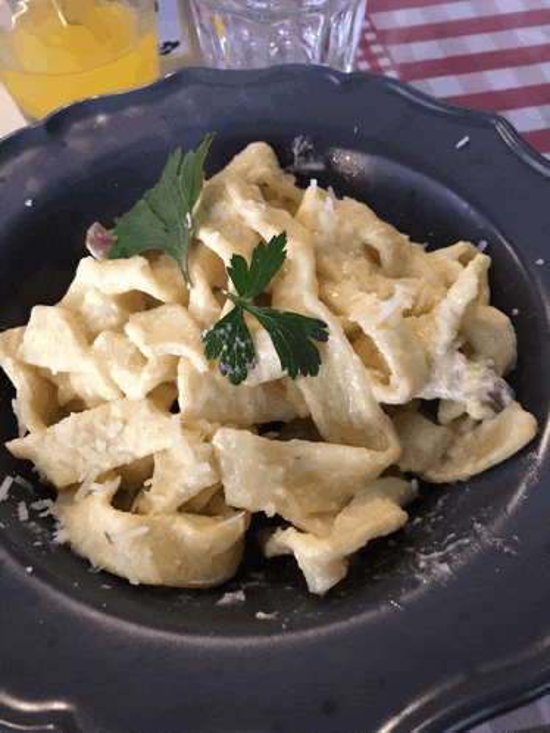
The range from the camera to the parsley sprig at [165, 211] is 0.388 meters.
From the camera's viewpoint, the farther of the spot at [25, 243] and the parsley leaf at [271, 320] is the spot at [25, 243].
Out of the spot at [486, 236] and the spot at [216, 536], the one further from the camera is the spot at [486, 236].
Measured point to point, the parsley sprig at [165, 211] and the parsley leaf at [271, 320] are 0.063 meters apart.
